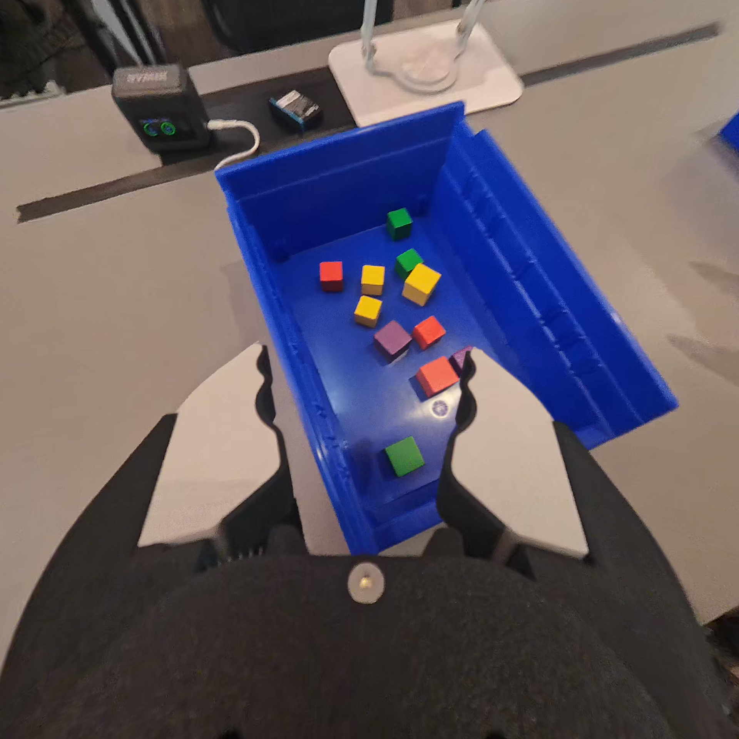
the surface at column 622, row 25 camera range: 18 inches
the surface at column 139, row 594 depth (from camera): 2 inches
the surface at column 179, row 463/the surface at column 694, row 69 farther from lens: the surface at column 694, row 69
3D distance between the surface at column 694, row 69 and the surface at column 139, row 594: 30 inches
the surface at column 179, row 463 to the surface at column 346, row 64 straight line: 21 inches
